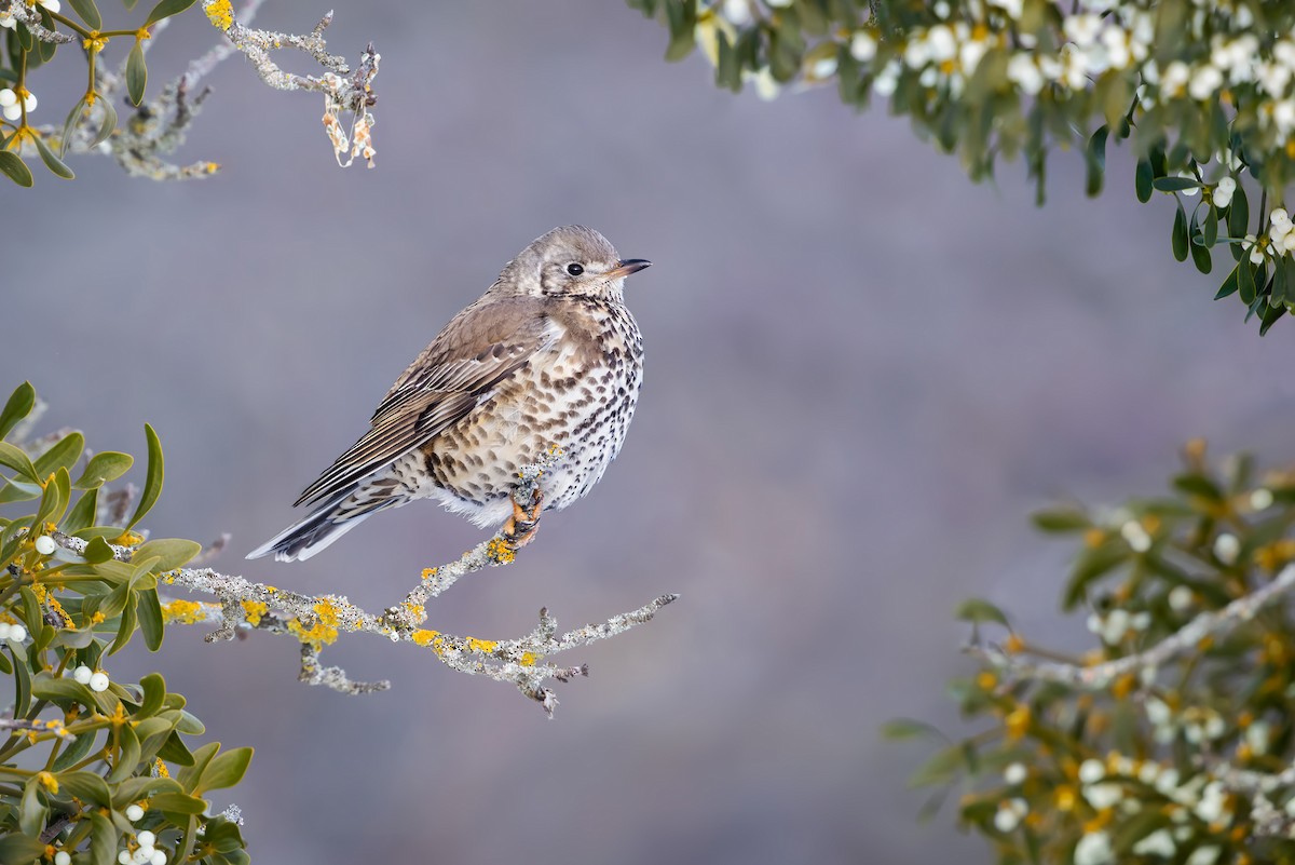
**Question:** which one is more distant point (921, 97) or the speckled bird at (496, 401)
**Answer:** the speckled bird at (496, 401)

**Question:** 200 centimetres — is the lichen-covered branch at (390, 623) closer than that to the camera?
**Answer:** yes

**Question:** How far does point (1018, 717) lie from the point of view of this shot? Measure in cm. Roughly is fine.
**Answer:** 71 centimetres

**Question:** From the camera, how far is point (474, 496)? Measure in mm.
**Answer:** 904 millimetres

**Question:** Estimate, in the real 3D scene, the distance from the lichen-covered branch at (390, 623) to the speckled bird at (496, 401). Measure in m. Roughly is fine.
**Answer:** 0.14 metres

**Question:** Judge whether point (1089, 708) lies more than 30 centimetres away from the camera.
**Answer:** yes

